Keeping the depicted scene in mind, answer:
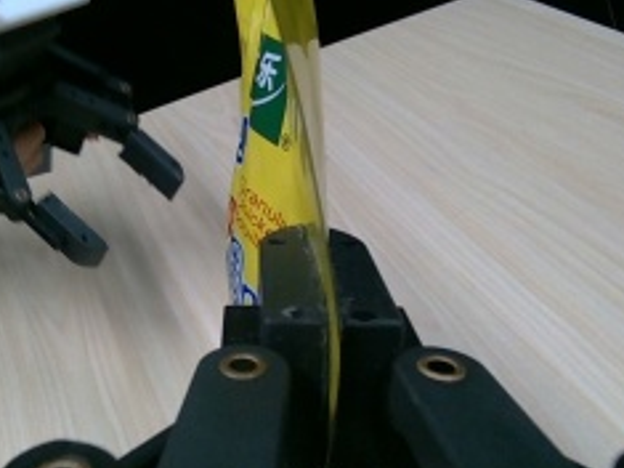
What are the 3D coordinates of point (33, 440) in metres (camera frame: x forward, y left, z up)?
(0.289, 0.146, -0.108)

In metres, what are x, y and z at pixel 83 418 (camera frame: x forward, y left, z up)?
(0.297, 0.122, -0.099)

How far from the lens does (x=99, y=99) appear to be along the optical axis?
0.311 metres

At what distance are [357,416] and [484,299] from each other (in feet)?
0.888

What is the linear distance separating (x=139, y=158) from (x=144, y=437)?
150mm

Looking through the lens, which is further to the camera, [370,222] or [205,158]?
[205,158]

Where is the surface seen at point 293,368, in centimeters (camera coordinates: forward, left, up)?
(7.8, 0.3, -1.8)

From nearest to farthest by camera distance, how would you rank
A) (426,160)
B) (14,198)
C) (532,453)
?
1. (532,453)
2. (14,198)
3. (426,160)

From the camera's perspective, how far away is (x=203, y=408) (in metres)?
0.061

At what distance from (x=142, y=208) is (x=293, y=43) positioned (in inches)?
14.26

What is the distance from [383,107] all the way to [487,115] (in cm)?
8.1

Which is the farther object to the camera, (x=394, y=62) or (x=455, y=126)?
(x=394, y=62)

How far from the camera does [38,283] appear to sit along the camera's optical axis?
0.373 meters

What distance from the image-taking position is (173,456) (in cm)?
5.4

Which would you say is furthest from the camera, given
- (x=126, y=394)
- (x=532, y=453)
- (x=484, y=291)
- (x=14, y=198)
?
(x=484, y=291)

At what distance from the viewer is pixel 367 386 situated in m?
0.080

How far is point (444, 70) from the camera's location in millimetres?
527

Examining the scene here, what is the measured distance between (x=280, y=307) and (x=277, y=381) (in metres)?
0.016

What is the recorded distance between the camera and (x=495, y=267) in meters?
0.352

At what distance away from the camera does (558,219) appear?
0.377m

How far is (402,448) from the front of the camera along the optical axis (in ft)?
0.236

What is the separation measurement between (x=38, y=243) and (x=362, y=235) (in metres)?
0.233

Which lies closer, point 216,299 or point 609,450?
point 609,450
